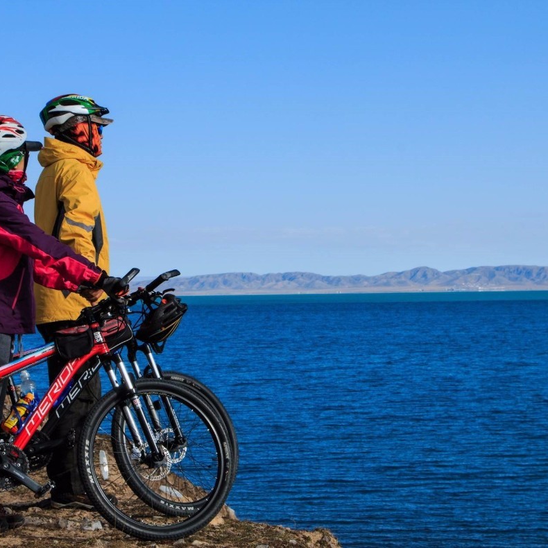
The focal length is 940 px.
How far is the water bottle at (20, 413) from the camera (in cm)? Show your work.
Opposite edges: (32, 392), (6, 432)
Actual size ≈ 27.4 cm
Size in pixels = √((32 − 6)² + (432 − 392)²) = 48 px
Distance from the camera = focal length × actual size / size in pixels = 940 × 27.4 / 48 = 536.6 cm
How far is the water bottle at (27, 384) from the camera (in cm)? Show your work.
Opposite edges: (26, 370), (28, 393)
Actual size ≈ 14.2 cm
Size in pixels = √((28 − 26)² + (393 − 370)²) = 23 px
Distance from the camera = focal length × actual size / size in pixels = 940 × 14.2 / 23 = 580.3 cm
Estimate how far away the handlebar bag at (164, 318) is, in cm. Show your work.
Opposite edges: (175, 296), (146, 343)
Actual size ≈ 31.2 cm
Size in pixels = √((175 − 146)² + (343 − 296)²) = 55 px
Distance from the camera = focal length × actual size / size in pixels = 940 × 31.2 / 55 = 533.2 cm
